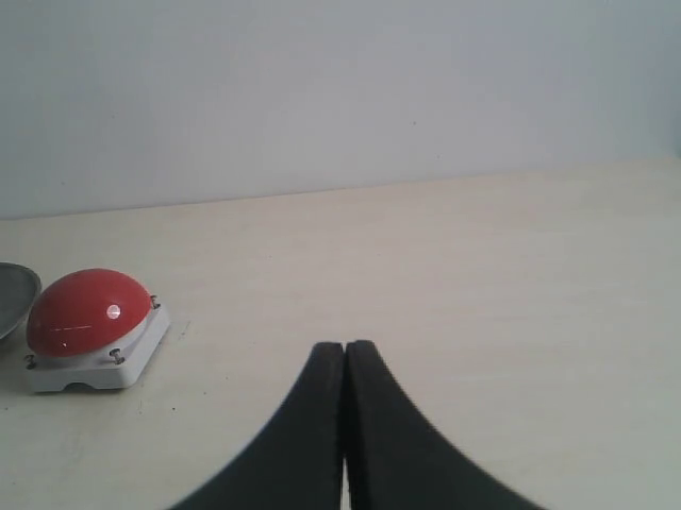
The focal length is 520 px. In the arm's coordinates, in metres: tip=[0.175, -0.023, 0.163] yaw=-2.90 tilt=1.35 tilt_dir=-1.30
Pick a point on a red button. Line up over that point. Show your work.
Red button: pixel (90, 307)
Going straight down, the gripper lands: below the image
Offset right in the image ≈ -0.195 m
Offset up in the image ≈ 0.216 m
Image right, in the arm's axes = (cos(yaw), sin(yaw)) = (cos(-2.90), sin(-2.90)) = (-0.971, -0.239)
Image up, in the arm's axes = (-sin(yaw), cos(yaw)) = (0.239, -0.971)
Move = offset right · image right + offset up · image up = -0.195 · (-0.971, -0.239) + 0.216 · (0.239, -0.971) = (0.241, -0.163) m
Goal = tip + move = (0.175, -0.023) + (0.241, -0.163) = (0.416, -0.186) m
Length of the move = √(0.241² + (-0.163)²) = 0.291 m
Lined up before the move (within 0.02 m)? 0.291 ≥ 0.02, so no
